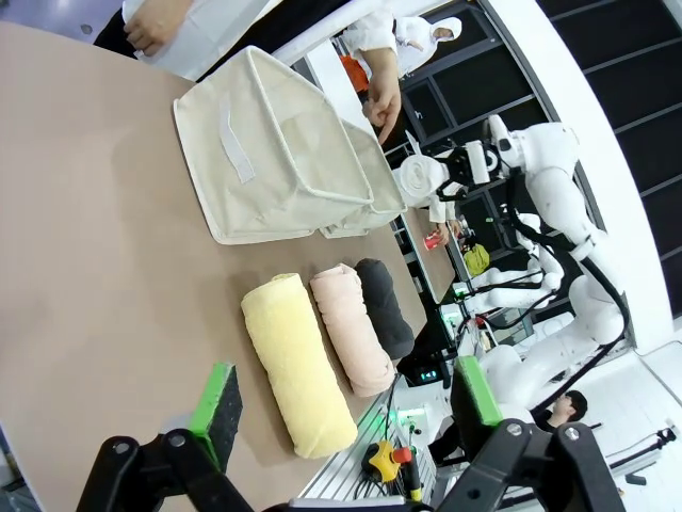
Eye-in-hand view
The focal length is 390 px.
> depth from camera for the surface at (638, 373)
3.17 metres
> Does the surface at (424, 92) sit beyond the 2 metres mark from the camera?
yes
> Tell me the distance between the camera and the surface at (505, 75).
4.07 metres
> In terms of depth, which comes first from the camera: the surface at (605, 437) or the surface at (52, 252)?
the surface at (52, 252)
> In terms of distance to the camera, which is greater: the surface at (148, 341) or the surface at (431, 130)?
the surface at (431, 130)
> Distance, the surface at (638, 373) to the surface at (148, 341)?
4.60 metres
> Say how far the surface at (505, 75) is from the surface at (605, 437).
4.13 metres
